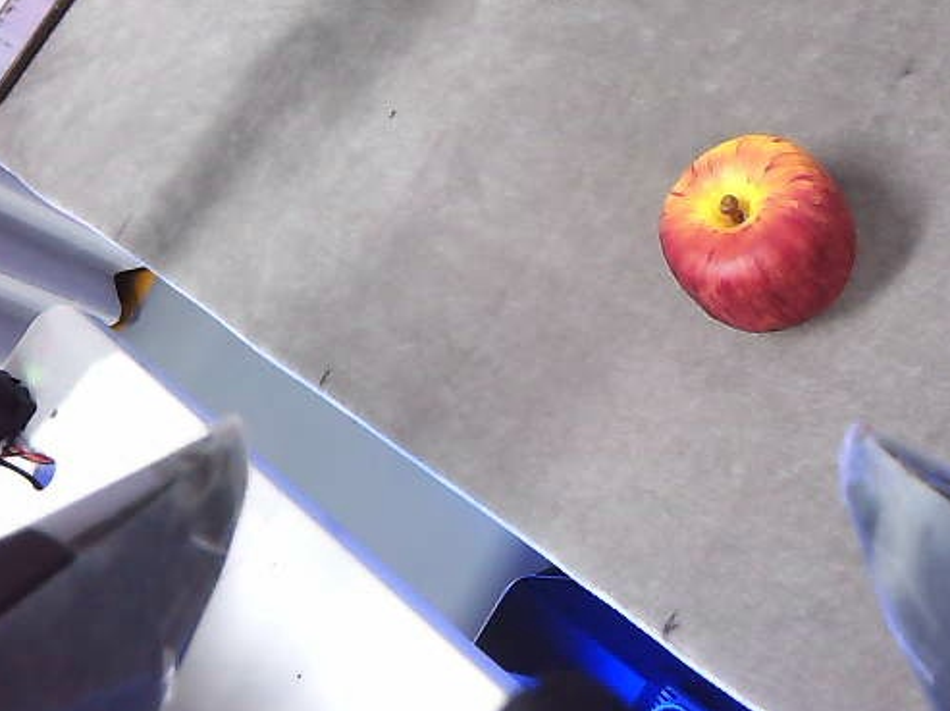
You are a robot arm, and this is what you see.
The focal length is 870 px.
Which side of the fingers is the apple at (758, 234) on, and how far over (cm)?
7 cm right.
Is the apple at (758, 234) still farther away than 30 cm along the line the tool tip is pointing? Write 1 for yes and 0 for no.
0
